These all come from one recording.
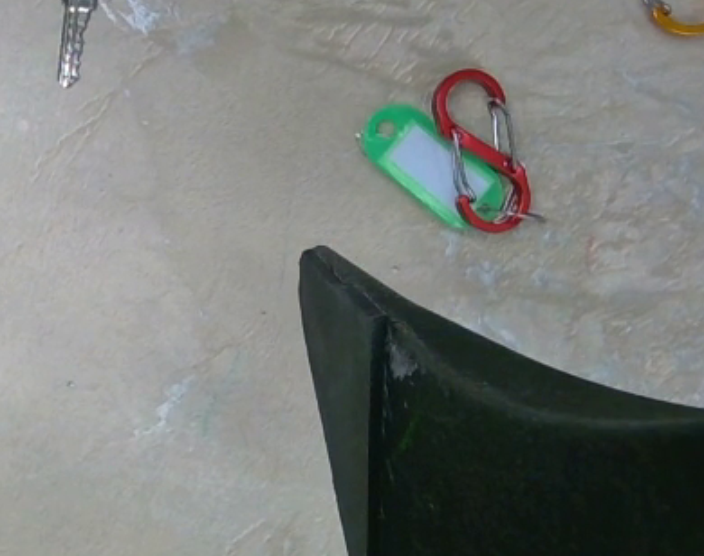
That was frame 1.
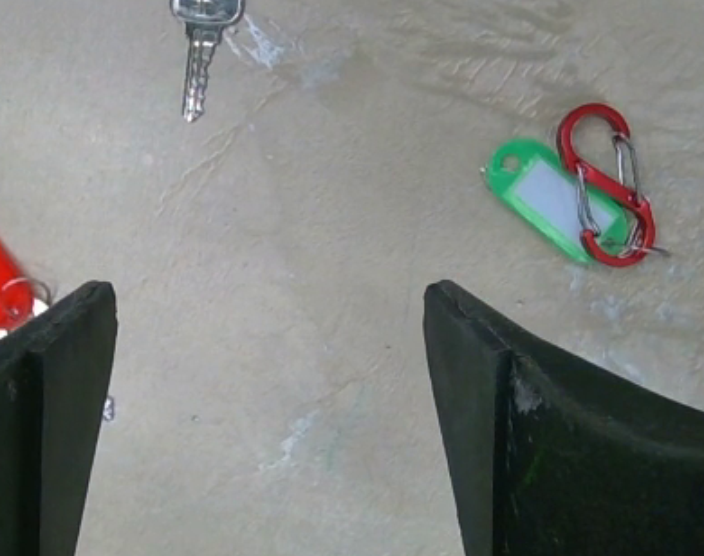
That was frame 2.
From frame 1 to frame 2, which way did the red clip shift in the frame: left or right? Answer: right
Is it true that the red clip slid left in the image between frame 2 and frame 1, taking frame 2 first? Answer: yes
